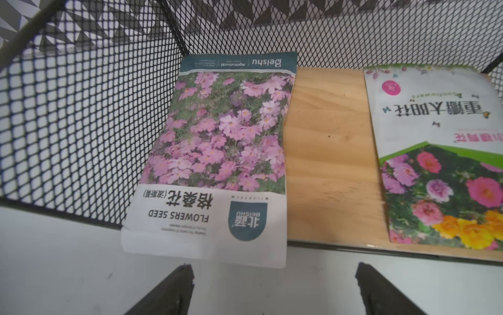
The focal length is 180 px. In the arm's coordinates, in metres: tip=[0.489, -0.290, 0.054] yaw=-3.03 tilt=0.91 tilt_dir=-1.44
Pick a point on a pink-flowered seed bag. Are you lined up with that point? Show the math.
Pink-flowered seed bag: pixel (217, 152)
Going straight down, the gripper lands at: (264, 263)
Offset right in the picture: about -0.039 m
Offset up in the picture: about 0.080 m
Picture right, in the arm's axes = (cos(yaw), sin(yaw)) = (cos(-3.03), sin(-3.03)) = (-0.994, -0.111)
Picture up, in the arm's axes = (-sin(yaw), cos(yaw)) = (0.111, -0.994)
Move = offset right * picture right + offset up * picture up = -0.039 * (-0.994, -0.111) + 0.080 * (0.111, -0.994) = (0.048, -0.075) m
Goal = tip + move = (0.489, -0.290) + (0.048, -0.075) = (0.537, -0.365) m
Distance to move = sqrt(0.048^2 + (-0.075)^2) = 0.089 m
Lined up (within 0.02 m)? 0.089 >= 0.02, so no
